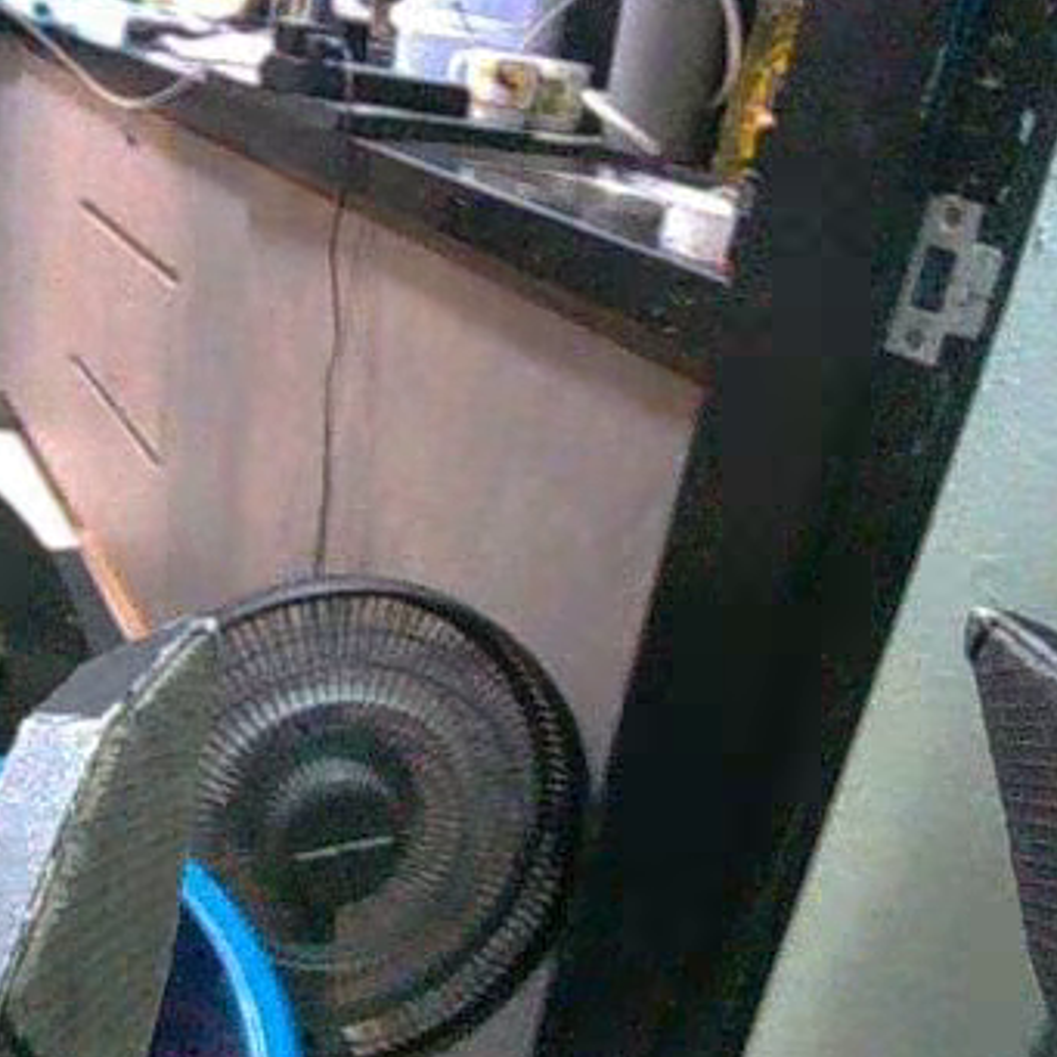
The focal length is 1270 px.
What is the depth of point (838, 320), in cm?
52.5
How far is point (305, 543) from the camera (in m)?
1.129
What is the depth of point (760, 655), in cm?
58.1
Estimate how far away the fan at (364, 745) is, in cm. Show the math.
Real span ≈ 28.9 cm
Edge pixels: (284, 591), (498, 1003)
Span in pixels = √((498 − 284)² + (1003 − 591)²) = 464 px
Distance from the camera = focal length × real span / span in pixels = 1270 × 28.9 / 464 = 79.1 cm
